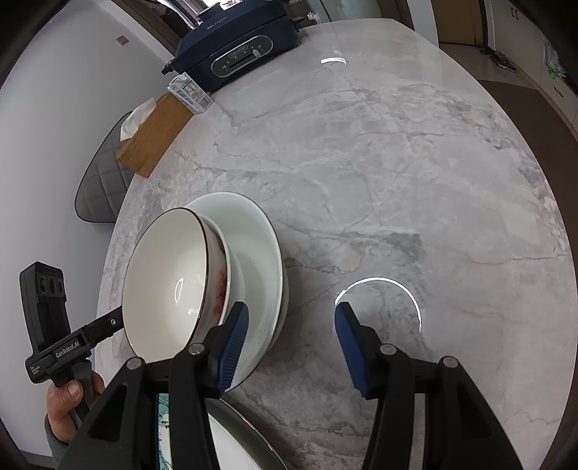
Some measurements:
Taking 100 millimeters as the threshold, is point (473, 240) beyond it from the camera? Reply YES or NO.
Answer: YES.
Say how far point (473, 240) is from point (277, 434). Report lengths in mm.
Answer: Approx. 223 millimeters.
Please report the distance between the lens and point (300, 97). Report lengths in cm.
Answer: Approx. 27.3 centimeters.
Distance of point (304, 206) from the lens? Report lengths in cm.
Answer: Approx. 20.3 centimeters.
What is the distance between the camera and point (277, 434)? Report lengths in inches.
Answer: Approx. 5.5 inches.
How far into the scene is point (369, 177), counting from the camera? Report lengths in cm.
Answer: Approx. 18.3 centimeters.
